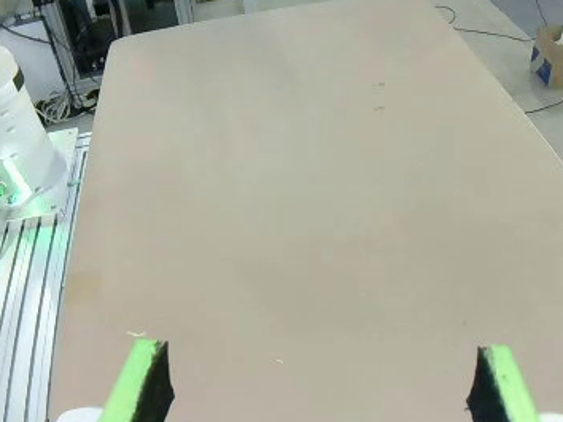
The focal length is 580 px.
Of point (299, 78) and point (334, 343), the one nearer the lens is point (334, 343).
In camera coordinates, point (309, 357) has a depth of 511 mm.
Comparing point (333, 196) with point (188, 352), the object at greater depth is point (333, 196).
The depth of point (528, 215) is 605 mm.
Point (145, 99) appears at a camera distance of 853 mm.
